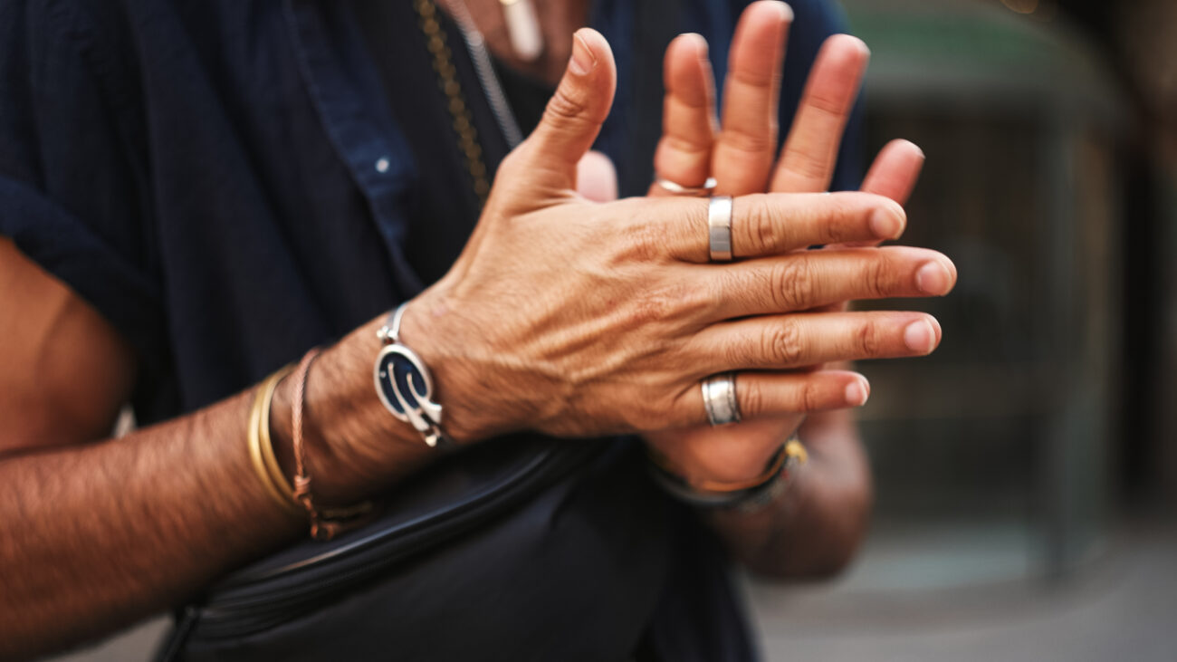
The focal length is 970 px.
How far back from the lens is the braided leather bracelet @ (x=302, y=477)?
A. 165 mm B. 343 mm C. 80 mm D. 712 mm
B. 343 mm
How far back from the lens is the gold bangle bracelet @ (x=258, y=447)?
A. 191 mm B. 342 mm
B. 342 mm
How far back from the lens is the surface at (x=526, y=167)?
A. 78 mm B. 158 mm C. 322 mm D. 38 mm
C. 322 mm
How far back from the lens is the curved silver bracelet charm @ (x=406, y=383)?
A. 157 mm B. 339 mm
B. 339 mm
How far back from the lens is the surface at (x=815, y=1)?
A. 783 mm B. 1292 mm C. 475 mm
C. 475 mm
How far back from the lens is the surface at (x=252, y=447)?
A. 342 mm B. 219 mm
A. 342 mm
